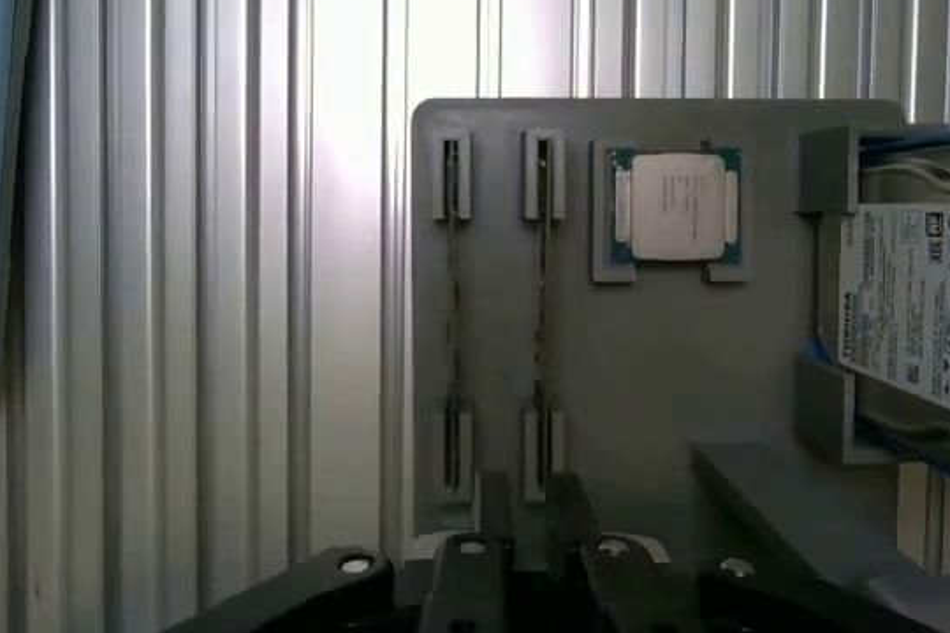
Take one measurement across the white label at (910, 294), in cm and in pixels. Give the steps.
Physical size ≈ 6.1 cm
Endpoints: (907, 390), (913, 204)
Size in the image = √((913 - 907)² + (390 - 204)²) = 186 px
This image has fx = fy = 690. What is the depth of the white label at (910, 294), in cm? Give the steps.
Distance = focal length × physical size / size in the image = 690 × 6.1 / 186 = 22.6 cm
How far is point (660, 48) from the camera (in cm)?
29.4
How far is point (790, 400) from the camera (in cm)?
29.1
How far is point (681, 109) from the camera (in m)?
0.287
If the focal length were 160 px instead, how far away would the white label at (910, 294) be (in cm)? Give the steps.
Distance = focal length × physical size / size in the image = 160 × 6.1 / 186 = 5.2 cm
